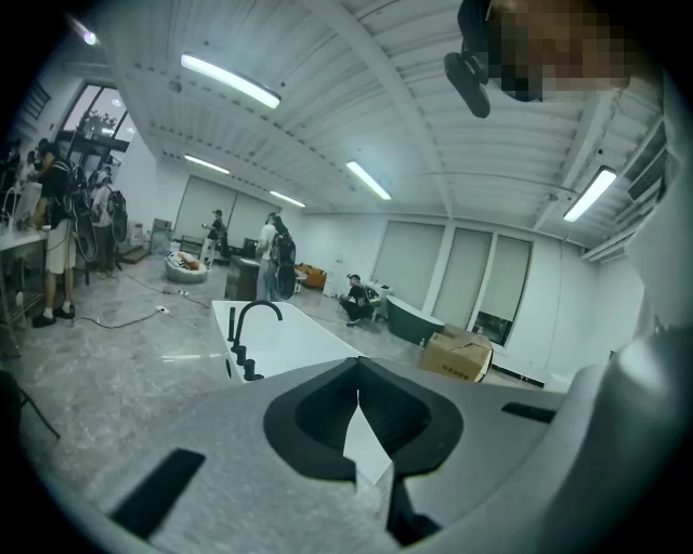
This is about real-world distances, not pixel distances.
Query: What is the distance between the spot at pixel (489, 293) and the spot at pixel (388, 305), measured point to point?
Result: roughly 2.08 meters
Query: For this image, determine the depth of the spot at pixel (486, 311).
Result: roughly 2.69 meters
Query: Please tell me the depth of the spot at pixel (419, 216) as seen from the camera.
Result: roughly 3.69 meters
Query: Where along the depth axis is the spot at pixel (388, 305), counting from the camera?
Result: roughly 3.28 meters
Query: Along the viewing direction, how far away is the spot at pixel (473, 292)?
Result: roughly 2.90 meters
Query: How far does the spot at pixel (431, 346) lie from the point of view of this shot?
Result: roughly 1.86 meters
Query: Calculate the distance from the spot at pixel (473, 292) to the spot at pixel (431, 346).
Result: roughly 1.90 meters
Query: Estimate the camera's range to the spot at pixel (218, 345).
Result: roughly 0.84 meters
